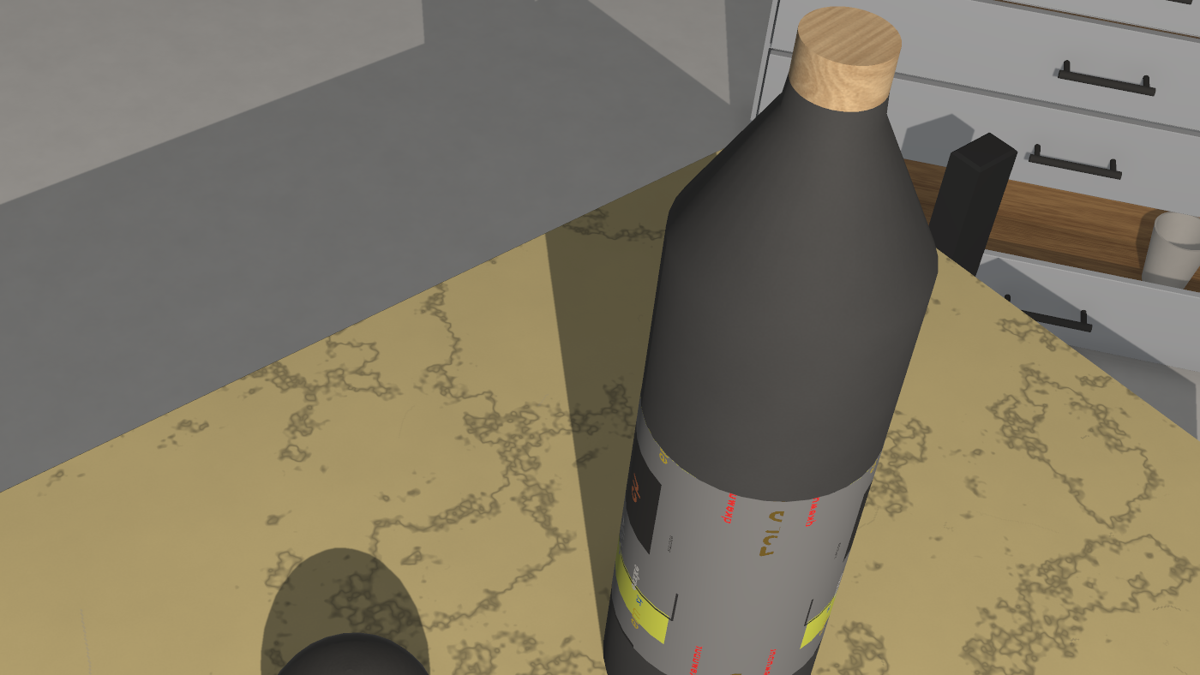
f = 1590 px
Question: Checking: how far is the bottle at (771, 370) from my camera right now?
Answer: 1.6 feet

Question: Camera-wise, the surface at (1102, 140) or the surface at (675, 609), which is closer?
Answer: the surface at (675, 609)

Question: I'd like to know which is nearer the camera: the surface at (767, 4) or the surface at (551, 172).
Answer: the surface at (551, 172)

